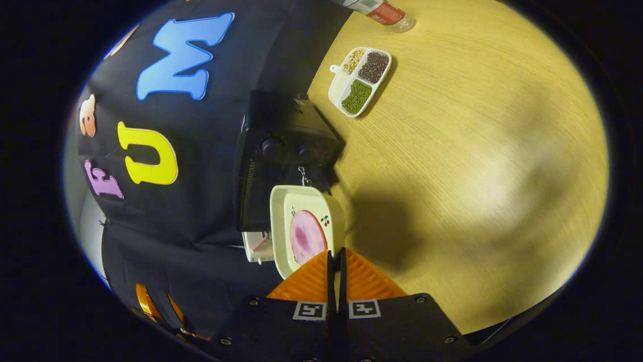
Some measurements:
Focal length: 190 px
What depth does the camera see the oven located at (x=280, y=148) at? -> About 294 mm
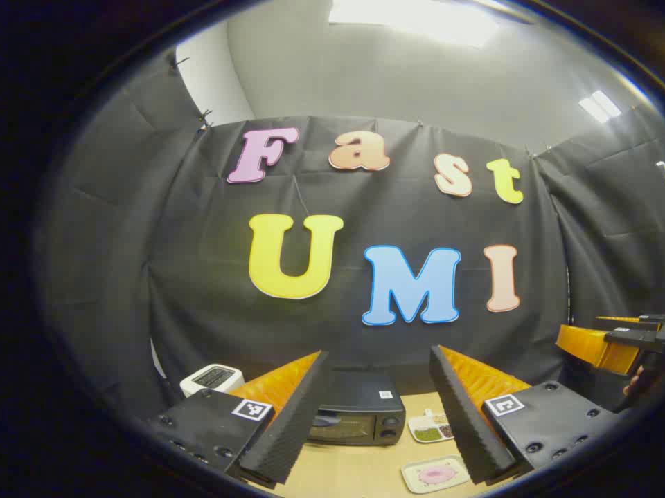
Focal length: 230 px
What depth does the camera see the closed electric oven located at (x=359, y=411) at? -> About 358 mm
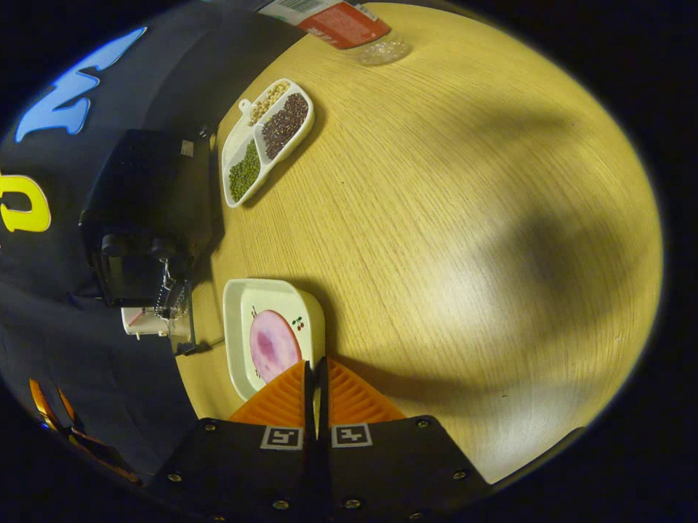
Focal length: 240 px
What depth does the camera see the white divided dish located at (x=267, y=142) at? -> About 183 mm
